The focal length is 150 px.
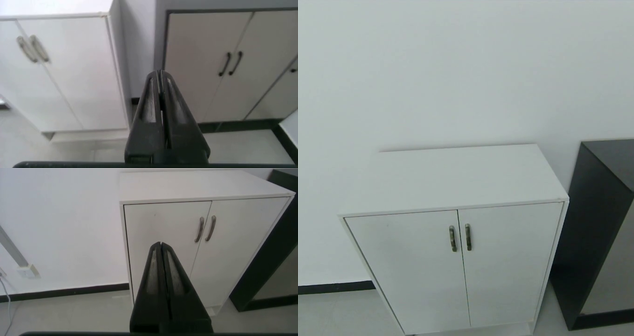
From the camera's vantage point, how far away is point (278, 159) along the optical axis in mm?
1022
